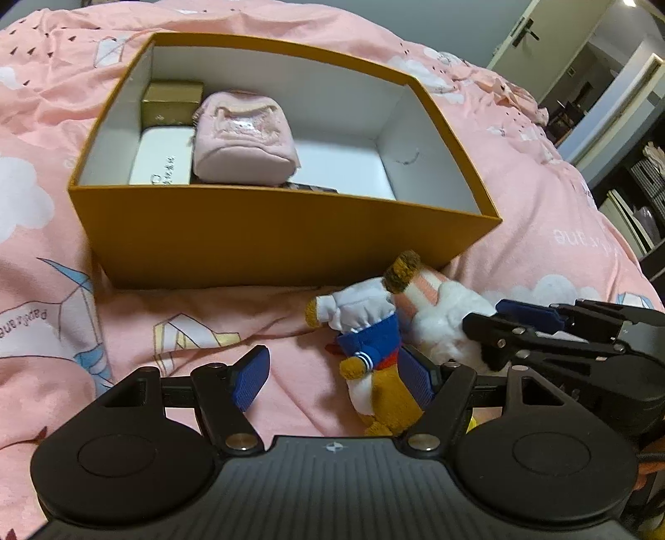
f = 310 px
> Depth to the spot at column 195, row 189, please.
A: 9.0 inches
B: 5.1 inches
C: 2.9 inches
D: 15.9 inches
B
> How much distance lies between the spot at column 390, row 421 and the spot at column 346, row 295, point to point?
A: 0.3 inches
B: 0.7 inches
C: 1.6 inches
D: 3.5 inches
D
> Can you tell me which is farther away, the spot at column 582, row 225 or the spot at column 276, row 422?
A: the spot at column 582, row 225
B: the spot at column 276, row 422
A
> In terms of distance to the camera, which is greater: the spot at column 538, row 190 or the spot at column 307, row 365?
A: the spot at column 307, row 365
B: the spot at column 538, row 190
B
